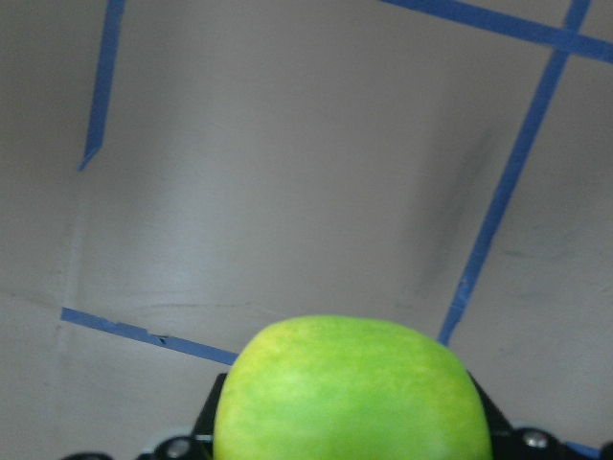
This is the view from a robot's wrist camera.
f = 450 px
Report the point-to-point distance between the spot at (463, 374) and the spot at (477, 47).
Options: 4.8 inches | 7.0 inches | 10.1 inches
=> 7.0 inches
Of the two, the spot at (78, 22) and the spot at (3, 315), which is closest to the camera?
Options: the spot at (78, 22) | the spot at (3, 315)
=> the spot at (78, 22)
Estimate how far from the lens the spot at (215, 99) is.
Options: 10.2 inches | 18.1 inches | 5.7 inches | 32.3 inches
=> 10.2 inches
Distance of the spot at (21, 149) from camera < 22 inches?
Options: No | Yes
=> Yes
